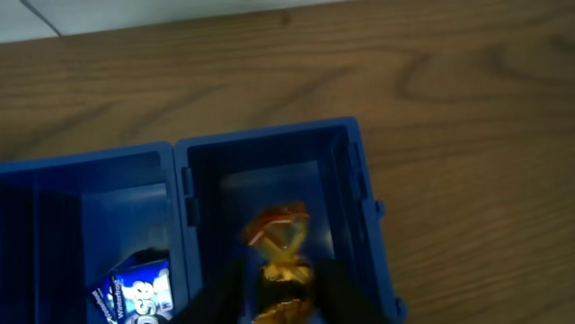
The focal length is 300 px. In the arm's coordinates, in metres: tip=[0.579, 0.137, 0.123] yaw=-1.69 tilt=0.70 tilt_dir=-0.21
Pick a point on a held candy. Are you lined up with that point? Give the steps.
Held candy: at (280, 243)
Going straight down, the gripper lands at: (286, 255)
Offset right in the image ≈ -0.003 m
Offset up in the image ≈ 0.005 m
Image right, in the arm's axes = (cos(yaw), sin(yaw)) = (cos(-1.69), sin(-1.69)) = (-0.119, -0.993)
Image up, in the arm's axes = (-sin(yaw), cos(yaw)) = (0.993, -0.119)
Move = offset right × image right + offset up × image up = -0.003 × (-0.119, -0.993) + 0.005 × (0.993, -0.119) = (0.005, 0.002) m
Target = tip + move = (0.579, 0.137) + (0.005, 0.002) = (0.584, 0.139) m
Distance to move = √(0.005² + 0.002²) = 0.005 m
Lined up (within 0.02 m)? 0.005 < 0.02, so yes
